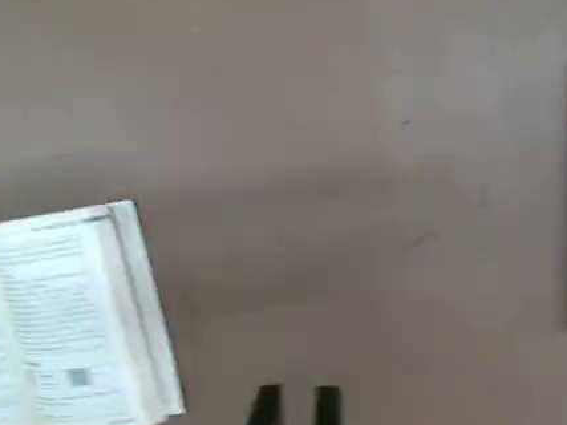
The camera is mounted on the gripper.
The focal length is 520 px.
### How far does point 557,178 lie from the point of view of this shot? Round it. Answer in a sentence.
The estimated depth of point 557,178 from the camera is 44 centimetres.

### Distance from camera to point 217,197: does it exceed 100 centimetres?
no

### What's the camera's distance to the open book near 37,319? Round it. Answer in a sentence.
The distance between the lens and the open book near 37,319 is 56 centimetres.

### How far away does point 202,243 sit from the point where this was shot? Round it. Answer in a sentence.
The estimated depth of point 202,243 from the camera is 53 centimetres.

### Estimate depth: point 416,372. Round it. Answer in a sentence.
The z-distance from the camera to point 416,372 is 50 centimetres.

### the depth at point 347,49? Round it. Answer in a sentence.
The distance between the camera and point 347,49 comes out to 46 centimetres.

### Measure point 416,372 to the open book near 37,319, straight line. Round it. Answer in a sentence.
The vector from point 416,372 to the open book near 37,319 has a length of 40 centimetres.

